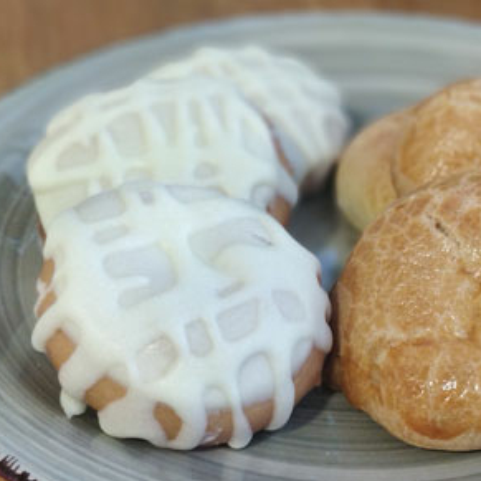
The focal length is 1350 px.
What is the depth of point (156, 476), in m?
0.32
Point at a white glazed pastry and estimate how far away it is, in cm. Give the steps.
Location: (179, 313)
Endpoints: (47, 266), (321, 362)
Span in pixels = sqrt((321 - 47)^2 + (362 - 266)^2) = 290 px
Real span ≈ 7.2 cm
Depth = focal length * real span / span in pixels = 1350 * 7.2 / 290 = 33.5 cm
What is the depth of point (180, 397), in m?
0.33
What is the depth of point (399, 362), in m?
0.34
